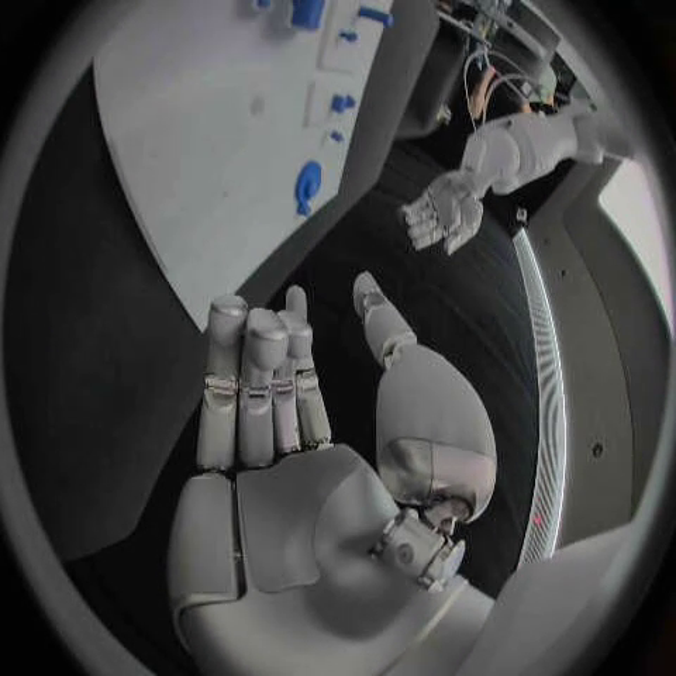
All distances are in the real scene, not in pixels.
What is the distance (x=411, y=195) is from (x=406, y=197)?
0.347ft

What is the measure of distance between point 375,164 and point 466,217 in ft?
1.493

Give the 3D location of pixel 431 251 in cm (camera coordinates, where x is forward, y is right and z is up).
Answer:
(107.6, 63.5, 44.0)

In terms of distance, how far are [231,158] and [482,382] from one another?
120.1 cm

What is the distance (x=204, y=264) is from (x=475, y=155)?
45.1 cm

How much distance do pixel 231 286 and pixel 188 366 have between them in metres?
0.130

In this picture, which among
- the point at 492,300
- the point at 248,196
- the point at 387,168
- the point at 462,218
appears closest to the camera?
the point at 248,196

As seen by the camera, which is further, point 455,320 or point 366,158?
point 455,320

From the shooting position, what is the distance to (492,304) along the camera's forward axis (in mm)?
1092

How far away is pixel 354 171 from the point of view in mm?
463

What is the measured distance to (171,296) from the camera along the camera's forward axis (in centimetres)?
16.9

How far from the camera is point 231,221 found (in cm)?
20.0

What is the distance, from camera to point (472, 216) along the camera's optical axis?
275mm

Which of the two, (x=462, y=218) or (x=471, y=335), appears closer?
(x=462, y=218)

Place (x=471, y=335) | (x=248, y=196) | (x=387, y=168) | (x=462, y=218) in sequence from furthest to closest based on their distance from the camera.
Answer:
(x=387, y=168)
(x=471, y=335)
(x=462, y=218)
(x=248, y=196)

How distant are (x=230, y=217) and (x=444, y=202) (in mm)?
392

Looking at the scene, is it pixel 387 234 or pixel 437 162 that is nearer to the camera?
pixel 387 234

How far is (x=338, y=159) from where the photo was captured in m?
0.339

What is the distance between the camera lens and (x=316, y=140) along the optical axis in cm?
23.7

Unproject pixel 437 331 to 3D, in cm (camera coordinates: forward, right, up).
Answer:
(87.3, 52.7, 2.2)

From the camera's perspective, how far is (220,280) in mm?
238

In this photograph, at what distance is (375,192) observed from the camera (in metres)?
1.241

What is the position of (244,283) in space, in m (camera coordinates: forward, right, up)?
(0.311, -0.155, 0.076)
